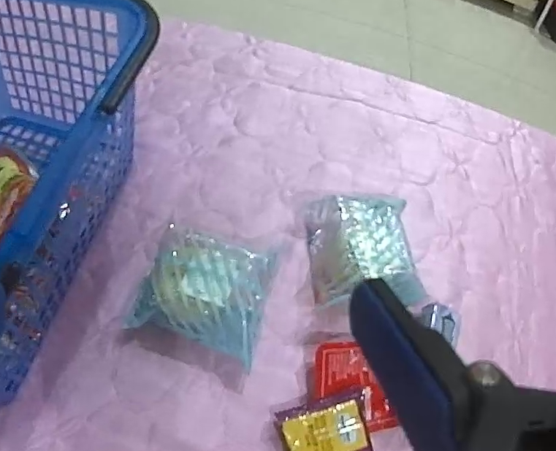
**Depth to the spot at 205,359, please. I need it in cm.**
25.7

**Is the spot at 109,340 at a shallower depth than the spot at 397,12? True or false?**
True.

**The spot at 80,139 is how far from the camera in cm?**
17.1

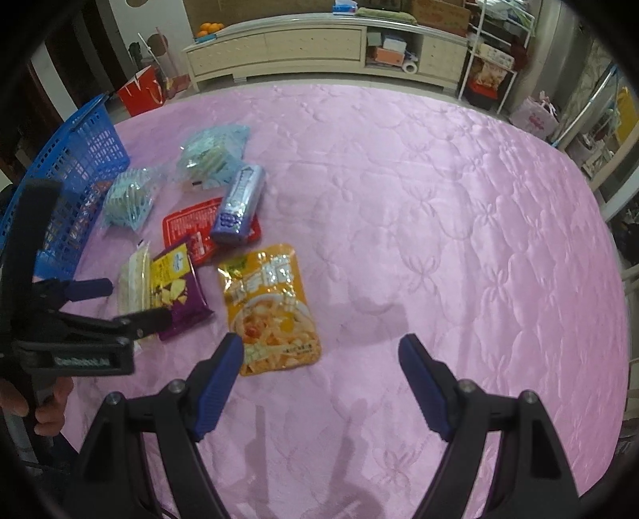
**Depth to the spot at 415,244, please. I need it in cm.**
17.9

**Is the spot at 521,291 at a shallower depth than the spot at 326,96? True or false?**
True.

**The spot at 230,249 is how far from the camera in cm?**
18.1

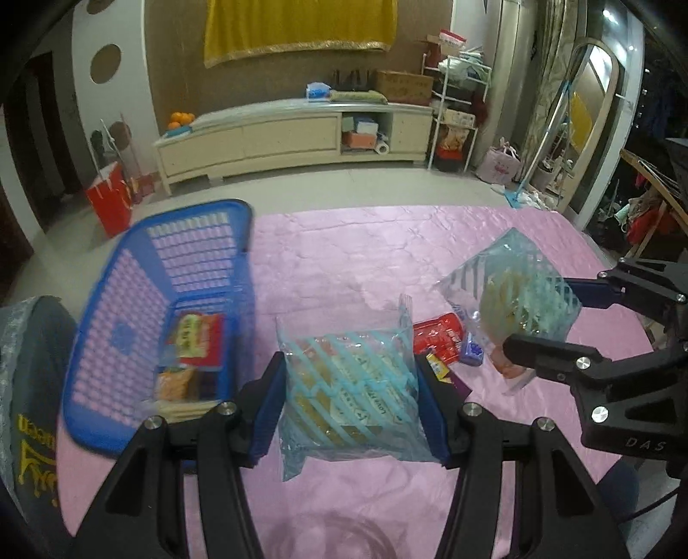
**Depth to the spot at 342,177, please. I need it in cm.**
137.7

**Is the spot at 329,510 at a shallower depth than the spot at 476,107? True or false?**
True.

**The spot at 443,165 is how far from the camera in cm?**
149.7

